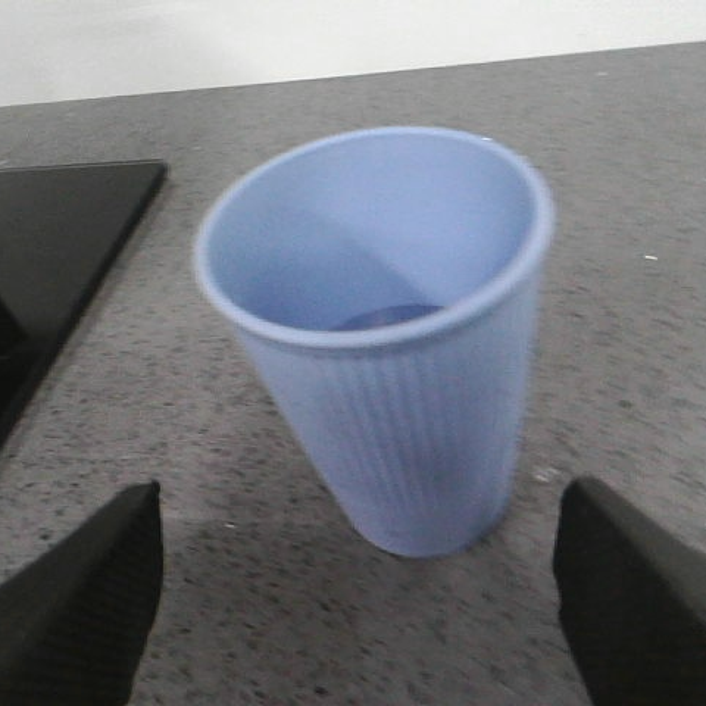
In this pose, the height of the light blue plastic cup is 0.107 metres.
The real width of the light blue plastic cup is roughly 0.075 metres.
